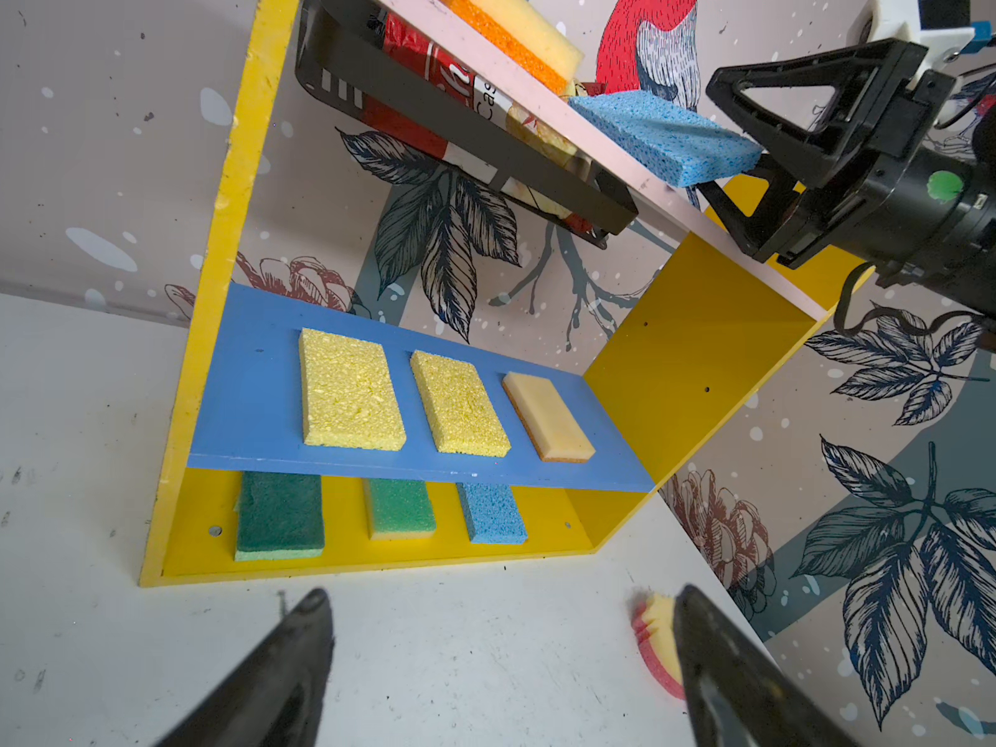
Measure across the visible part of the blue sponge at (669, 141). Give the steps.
Physical size ≈ 12.4 cm
Edge pixels: (577, 96), (735, 174)
Size in pixels = √((735 − 577)² + (174 − 96)²) = 176 px
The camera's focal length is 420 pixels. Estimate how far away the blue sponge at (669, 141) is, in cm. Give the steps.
Distance from the camera = focal length × physical size / size in pixels = 420 × 12.4 / 176 = 29.6 cm
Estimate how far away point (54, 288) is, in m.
0.482
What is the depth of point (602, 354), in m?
0.648
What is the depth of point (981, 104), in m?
0.597
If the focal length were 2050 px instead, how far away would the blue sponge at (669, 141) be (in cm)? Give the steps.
Distance from the camera = focal length × physical size / size in pixels = 2050 × 12.4 / 176 = 144.4 cm
